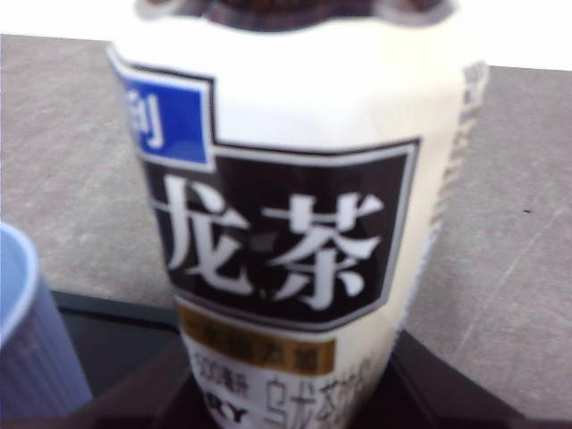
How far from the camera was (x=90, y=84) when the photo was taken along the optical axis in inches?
18.24

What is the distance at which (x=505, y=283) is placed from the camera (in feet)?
0.819

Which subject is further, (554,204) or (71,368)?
(554,204)

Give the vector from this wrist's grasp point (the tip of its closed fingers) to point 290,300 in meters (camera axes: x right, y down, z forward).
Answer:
(-0.001, -0.018, -0.067)

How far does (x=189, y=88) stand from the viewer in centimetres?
4.5

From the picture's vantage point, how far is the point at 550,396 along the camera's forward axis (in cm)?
19.8

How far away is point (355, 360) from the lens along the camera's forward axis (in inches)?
2.61

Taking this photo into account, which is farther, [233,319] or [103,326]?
[103,326]

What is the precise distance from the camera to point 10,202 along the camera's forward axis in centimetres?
30.8

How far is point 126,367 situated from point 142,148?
189mm

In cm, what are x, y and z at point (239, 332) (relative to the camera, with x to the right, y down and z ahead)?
(-0.8, 1.8, 6.1)

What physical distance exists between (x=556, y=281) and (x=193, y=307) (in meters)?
0.261

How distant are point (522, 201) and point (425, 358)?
271 millimetres

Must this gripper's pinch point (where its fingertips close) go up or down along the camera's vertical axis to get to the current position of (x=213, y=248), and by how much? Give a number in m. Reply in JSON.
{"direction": "up", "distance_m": 0.025}

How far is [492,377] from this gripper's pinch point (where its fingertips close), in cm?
14.0

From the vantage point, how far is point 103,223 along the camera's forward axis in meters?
0.291

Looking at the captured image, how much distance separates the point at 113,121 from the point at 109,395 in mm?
381

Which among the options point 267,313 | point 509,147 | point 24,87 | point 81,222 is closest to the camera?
point 267,313

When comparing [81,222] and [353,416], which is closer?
[353,416]

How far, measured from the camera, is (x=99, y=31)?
541 mm

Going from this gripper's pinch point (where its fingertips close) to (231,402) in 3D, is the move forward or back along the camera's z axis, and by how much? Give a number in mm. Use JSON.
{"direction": "back", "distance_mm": 52}

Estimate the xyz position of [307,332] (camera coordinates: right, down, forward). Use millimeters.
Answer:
(2, 17, 59)

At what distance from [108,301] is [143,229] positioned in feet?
0.210

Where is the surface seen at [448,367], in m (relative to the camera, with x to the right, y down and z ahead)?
(0.031, 0.031, 0.081)

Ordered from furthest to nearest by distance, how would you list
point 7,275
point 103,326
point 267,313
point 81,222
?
point 81,222, point 103,326, point 7,275, point 267,313

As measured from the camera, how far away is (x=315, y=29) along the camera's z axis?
4.6 centimetres

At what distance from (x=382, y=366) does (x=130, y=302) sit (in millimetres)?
200
